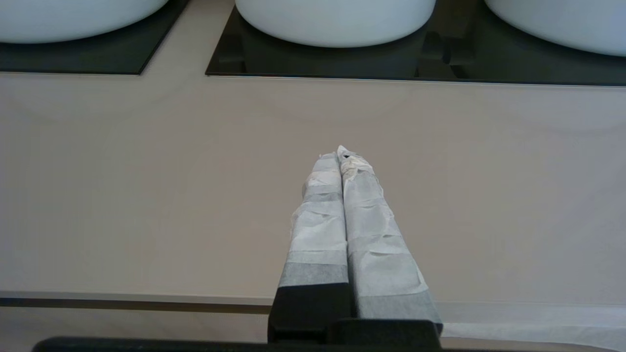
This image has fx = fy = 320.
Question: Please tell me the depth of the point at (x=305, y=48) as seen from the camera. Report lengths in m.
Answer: 0.395

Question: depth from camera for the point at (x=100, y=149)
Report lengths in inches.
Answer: 11.6

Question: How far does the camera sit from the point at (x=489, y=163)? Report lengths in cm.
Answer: 27.9

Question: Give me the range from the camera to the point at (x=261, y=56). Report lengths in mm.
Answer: 385

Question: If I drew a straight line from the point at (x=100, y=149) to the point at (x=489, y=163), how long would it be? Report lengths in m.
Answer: 0.359

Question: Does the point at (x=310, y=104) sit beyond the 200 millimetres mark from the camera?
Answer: Yes.

